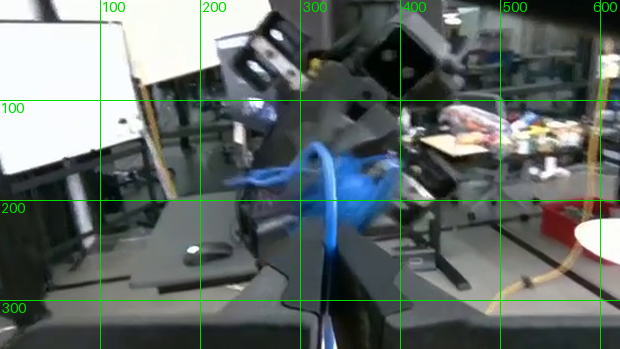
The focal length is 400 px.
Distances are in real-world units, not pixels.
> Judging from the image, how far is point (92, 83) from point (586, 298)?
about 338 centimeters
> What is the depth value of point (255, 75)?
about 29 centimeters
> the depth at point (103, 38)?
about 277 centimeters
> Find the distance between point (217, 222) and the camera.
about 126 centimeters
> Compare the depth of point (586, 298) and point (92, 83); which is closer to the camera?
point (586, 298)
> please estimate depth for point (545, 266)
about 257 centimeters
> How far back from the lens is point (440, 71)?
about 28 centimeters
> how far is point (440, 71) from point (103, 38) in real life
about 311 centimeters
